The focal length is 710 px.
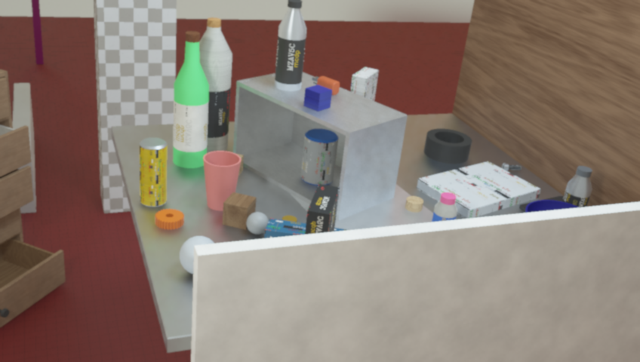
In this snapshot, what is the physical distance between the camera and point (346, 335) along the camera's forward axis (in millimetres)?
872

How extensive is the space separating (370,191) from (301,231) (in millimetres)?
242

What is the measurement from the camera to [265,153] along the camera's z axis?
1.704 meters

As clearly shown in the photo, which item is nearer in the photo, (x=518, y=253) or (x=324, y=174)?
(x=518, y=253)

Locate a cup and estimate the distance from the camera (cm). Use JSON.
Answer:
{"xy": [220, 176], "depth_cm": 140.7}

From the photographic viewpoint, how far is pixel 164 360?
2098 millimetres

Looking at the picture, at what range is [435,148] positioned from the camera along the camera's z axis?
178.5 centimetres

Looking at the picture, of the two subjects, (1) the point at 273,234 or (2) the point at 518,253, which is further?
(1) the point at 273,234

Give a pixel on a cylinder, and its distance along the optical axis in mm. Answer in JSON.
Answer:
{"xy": [413, 204], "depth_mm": 1522}

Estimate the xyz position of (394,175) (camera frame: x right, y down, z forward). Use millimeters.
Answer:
(162, -12, 1549)

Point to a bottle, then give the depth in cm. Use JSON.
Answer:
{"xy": [190, 108], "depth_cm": 154.9}

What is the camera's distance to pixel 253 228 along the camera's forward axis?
136.1 centimetres

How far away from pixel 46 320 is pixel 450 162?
133.8 cm

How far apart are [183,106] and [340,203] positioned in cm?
40.8

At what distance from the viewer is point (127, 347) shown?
2.135 m

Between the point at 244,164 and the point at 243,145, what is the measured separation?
0.161 feet

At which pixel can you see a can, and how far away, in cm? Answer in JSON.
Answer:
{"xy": [319, 156], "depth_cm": 154.1}

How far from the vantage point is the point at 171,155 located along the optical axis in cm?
166.2

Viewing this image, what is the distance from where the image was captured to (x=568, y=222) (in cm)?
91.8

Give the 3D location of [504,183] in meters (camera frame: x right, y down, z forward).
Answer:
(0.429, 0.006, 1.657)

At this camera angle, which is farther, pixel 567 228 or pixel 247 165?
pixel 247 165
